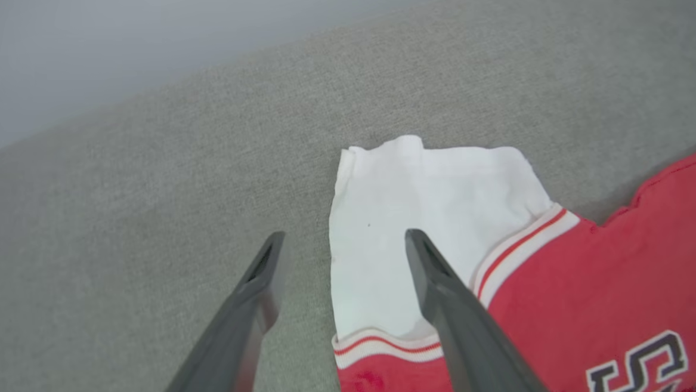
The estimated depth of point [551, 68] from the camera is 0.244 meters.
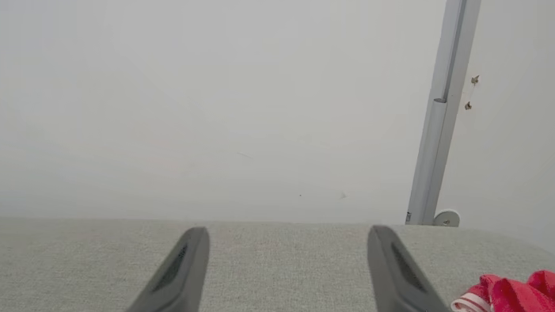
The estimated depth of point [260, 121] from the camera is 0.549 meters.
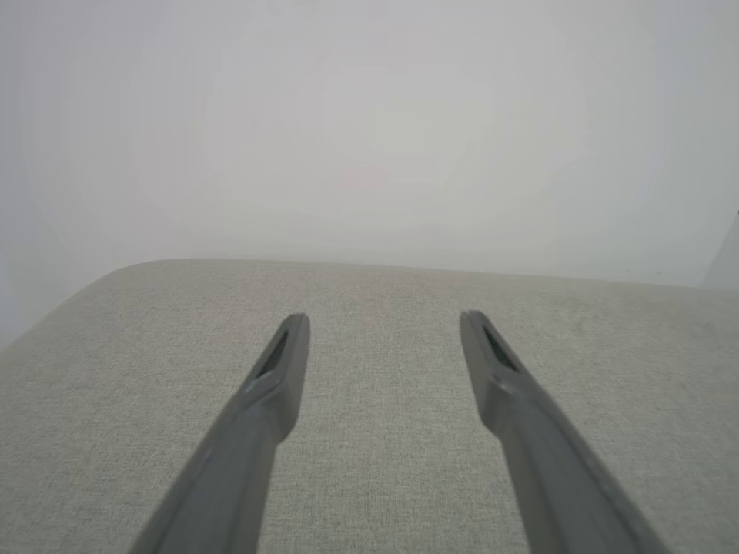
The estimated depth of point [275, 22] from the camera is 0.502 meters.
